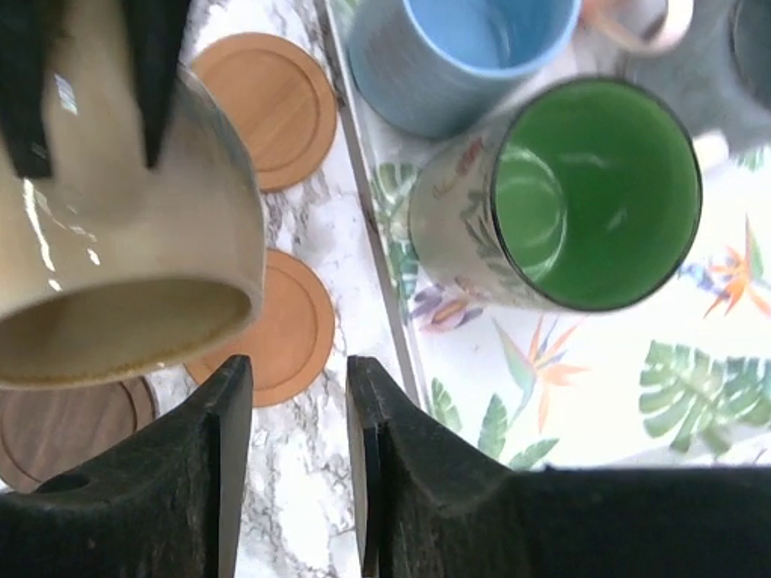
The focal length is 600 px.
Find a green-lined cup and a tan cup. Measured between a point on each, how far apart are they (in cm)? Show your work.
Green-lined cup: at (566, 192), depth ≈ 35.1 cm
Tan cup: at (70, 261), depth ≈ 12.9 cm
Difference across the image ≈ 20.5 cm
Depth difference = 35.1 - 12.9 = 22.2 cm
Total distance = √(difference across the image² + depth difference²) = √(20.5² + 22.2²) = 30.2 cm
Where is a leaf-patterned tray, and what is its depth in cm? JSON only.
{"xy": [596, 365], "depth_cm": 37.7}
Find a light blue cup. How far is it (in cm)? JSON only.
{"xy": [468, 18], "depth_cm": 34.8}
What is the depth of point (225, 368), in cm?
12.7
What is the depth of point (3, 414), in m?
0.312
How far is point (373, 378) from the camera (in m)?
0.122
